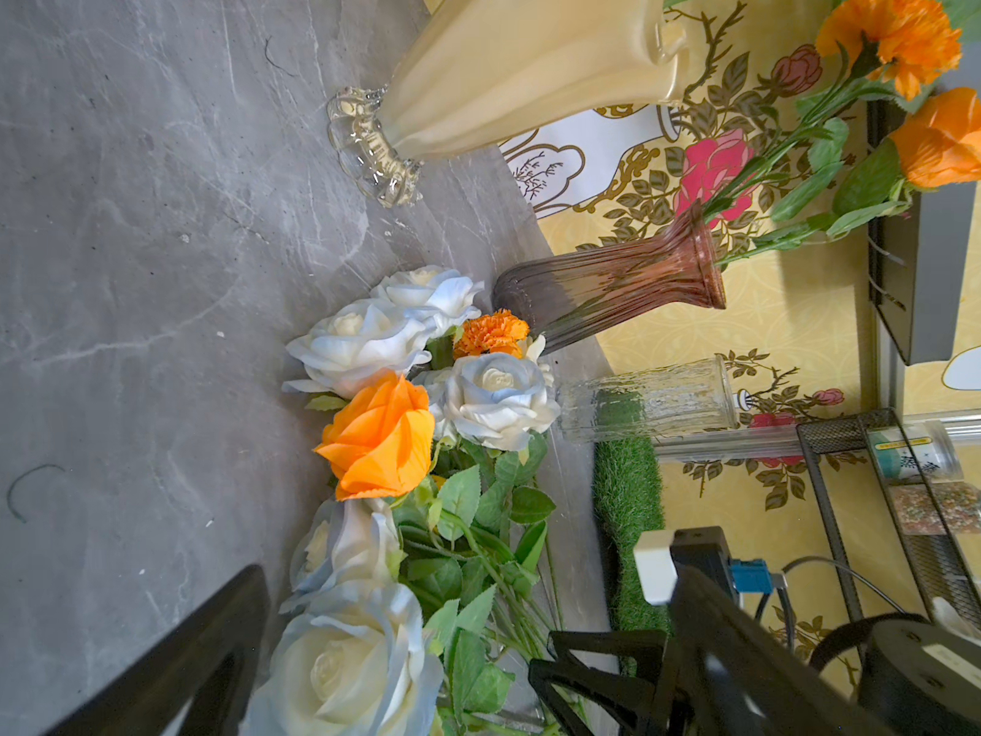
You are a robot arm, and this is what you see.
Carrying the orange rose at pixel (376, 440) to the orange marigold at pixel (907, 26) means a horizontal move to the right in the frame.
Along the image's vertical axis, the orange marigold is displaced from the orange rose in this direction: up.
